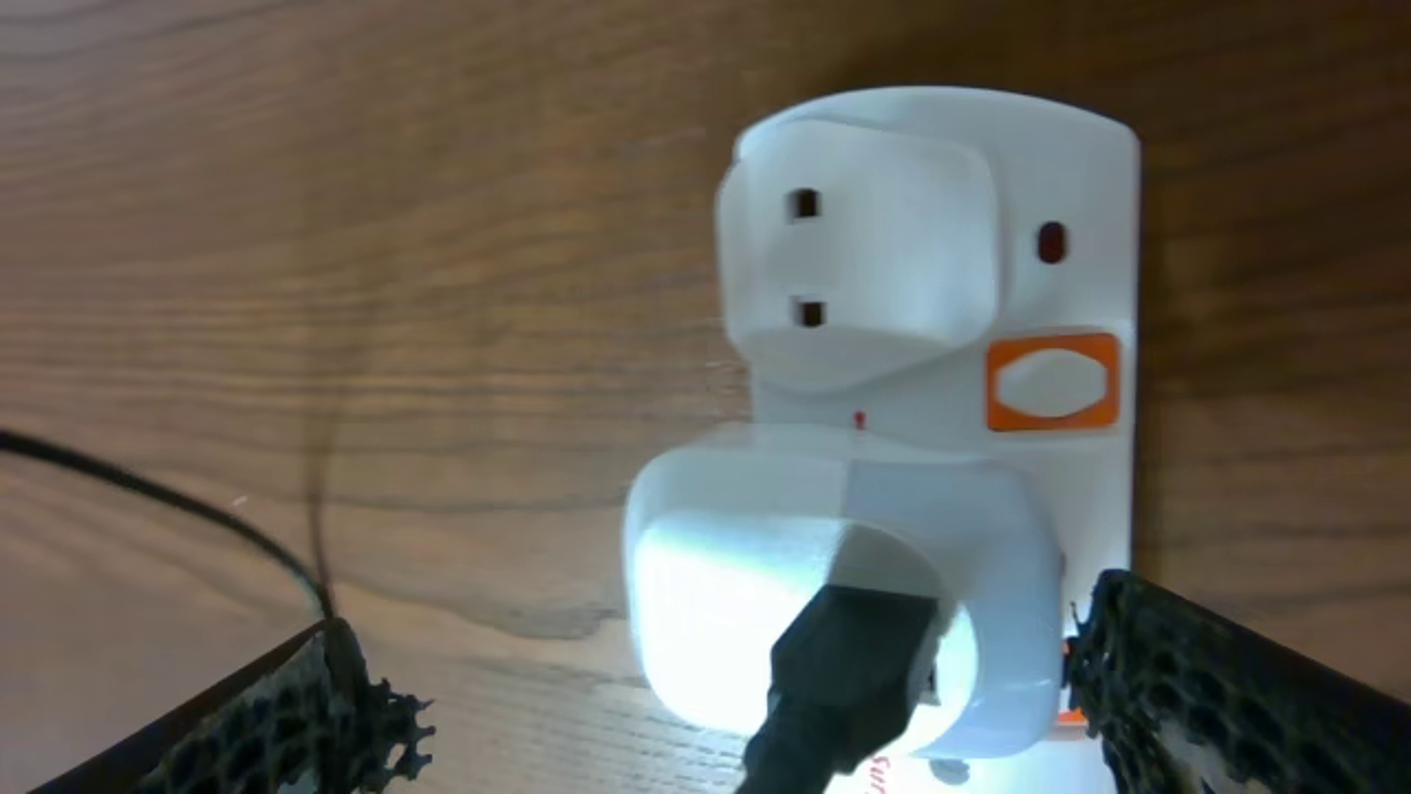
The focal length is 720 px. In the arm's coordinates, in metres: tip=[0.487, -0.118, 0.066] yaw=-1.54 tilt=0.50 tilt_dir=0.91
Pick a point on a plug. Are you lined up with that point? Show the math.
Plug: at (854, 649)
Spot straight below the gripper: (753, 593)
Error right in the image ≈ 0.021 m
Error up in the image ≈ 0.004 m
Image right, in the arm's axes = (cos(yaw), sin(yaw)) = (cos(-1.54), sin(-1.54)) = (0.031, -1.000)
Image up, in the arm's axes = (-sin(yaw), cos(yaw)) = (1.000, 0.031)
Move = error right × image right + error up × image up = 0.021 × (0.031, -1.000) + 0.004 × (1.000, 0.031) = (0.005, -0.021) m
Goal = tip + move = (0.487, -0.118) + (0.005, -0.021) = (0.492, -0.139) m
Distance to move = √(0.005² + (-0.021)²) = 0.022 m
Lined up (within 0.02 m)? 0.022 ≥ 0.02, so no
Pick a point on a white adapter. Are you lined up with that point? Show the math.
White adapter: at (929, 206)
Spot straight below the gripper: (753, 593)
Error right in the image ≈ 0.023 m
Error up in the image ≈ 0.062 m
Image right, in the arm's axes = (cos(yaw), sin(yaw)) = (cos(-1.54), sin(-1.54)) = (0.031, -1.000)
Image up, in the arm's axes = (-sin(yaw), cos(yaw)) = (1.000, 0.031)
Move = error right × image right + error up × image up = 0.023 × (0.031, -1.000) + 0.062 × (1.000, 0.031) = (0.063, -0.021) m
Goal = tip + move = (0.487, -0.118) + (0.063, -0.021) = (0.550, -0.139) m
Distance to move = √(0.063² + (-0.021)²) = 0.066 m
Lined up (within 0.02 m)? 0.066 ≥ 0.02, so no
